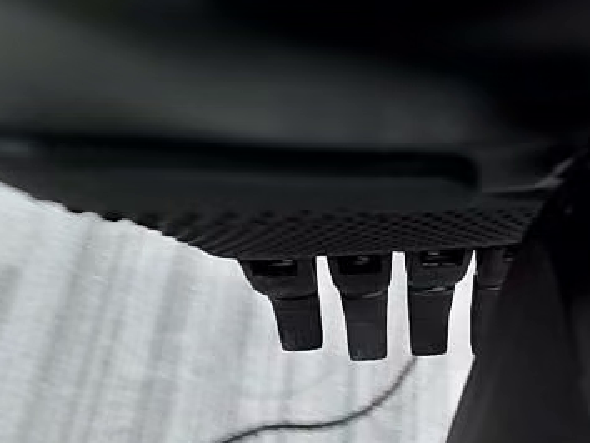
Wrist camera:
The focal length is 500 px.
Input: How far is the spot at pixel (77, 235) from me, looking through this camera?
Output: Roughly 696 mm
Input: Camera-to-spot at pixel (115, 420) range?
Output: Roughly 604 mm
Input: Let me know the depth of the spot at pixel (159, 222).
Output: Roughly 88 mm
